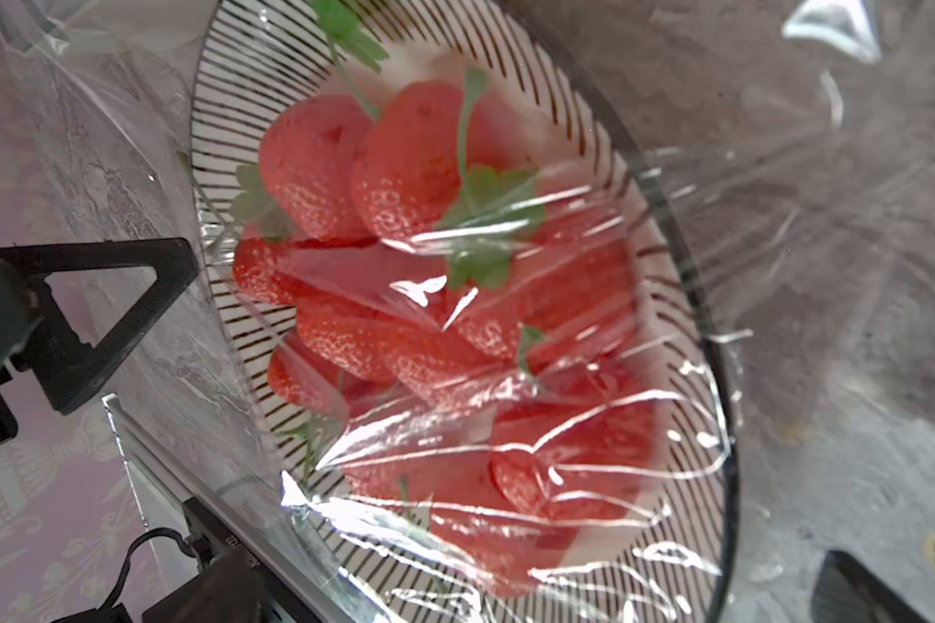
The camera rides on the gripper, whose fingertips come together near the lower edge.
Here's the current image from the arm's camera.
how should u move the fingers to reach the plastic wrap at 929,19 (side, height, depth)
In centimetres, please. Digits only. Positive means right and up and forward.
+6.6, +7.9, +3.9

